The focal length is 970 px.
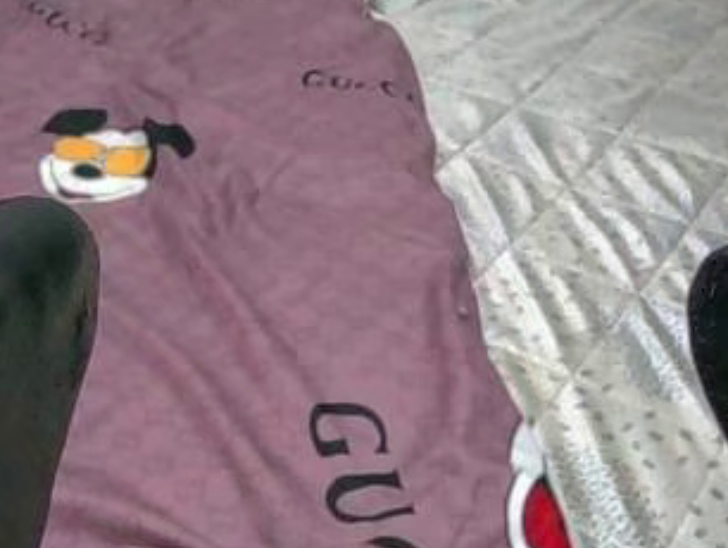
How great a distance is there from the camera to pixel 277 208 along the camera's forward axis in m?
0.68

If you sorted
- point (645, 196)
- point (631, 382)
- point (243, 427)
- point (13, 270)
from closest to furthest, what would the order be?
point (13, 270) < point (243, 427) < point (631, 382) < point (645, 196)

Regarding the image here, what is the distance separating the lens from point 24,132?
77.2 cm

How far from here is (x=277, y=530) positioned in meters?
0.47

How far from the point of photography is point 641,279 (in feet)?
2.17

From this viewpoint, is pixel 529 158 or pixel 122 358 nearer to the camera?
pixel 122 358

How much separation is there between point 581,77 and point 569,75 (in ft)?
0.04

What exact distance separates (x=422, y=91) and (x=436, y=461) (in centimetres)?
43.1

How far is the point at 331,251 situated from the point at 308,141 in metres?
0.14

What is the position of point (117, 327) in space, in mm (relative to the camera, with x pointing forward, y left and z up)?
(582, 149, -32)

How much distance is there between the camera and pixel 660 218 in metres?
0.71

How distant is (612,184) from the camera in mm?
748

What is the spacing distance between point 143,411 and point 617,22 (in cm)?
66.9

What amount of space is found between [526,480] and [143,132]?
0.43 metres

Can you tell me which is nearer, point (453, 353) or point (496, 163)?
point (453, 353)

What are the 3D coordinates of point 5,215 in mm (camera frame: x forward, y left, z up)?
(91, 34, 6)

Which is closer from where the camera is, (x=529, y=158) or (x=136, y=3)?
(x=529, y=158)

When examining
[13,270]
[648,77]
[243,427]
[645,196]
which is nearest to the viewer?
[13,270]

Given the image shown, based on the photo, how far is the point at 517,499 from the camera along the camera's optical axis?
486 millimetres

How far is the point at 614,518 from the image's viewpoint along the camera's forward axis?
51.6cm

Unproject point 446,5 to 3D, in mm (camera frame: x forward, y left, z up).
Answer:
(1002, -86, 283)

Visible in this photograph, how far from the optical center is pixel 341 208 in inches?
26.49

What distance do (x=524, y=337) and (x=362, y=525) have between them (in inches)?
7.69
